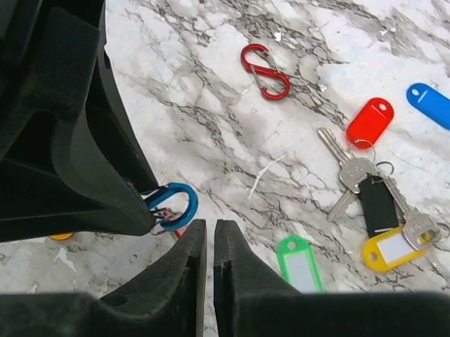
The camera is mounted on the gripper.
1. Distance check: which is farther from the gripper's fingertips, the green-tagged key seen at (x=297, y=264) or the red-tagged key seen at (x=370, y=121)?
1. the green-tagged key
2. the red-tagged key
2
2. From the red-tagged key seen at (x=370, y=121), is the red clip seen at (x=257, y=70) down or up in the frame?
1. down
2. up
2
3. Getting the white scrap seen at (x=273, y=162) to the red-tagged key seen at (x=370, y=121) means moving it which way on screen, right or left?
1. left
2. right
2
4. Left or right: which lateral move takes the gripper toward the red clip?
1. right
2. left
1
5. To be placed on the green-tagged key seen at (x=297, y=264), does the white scrap have to go down or up in the frame?
1. up
2. down
2
